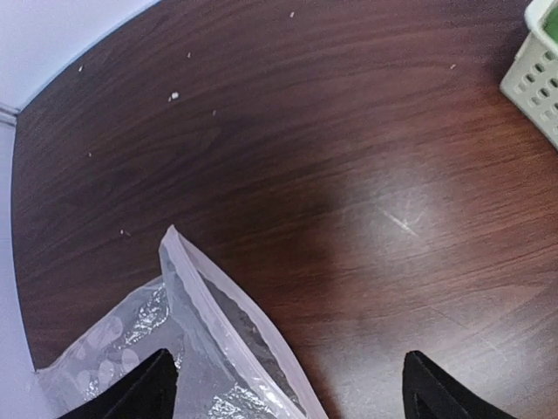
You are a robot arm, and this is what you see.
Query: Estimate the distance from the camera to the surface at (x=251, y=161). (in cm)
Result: 22.9 cm.
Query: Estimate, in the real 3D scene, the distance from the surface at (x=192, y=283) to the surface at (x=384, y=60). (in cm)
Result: 22.6 cm.
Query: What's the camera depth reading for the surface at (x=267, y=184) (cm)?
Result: 22.3 cm.
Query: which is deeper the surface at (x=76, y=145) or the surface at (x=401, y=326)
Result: The surface at (x=76, y=145).
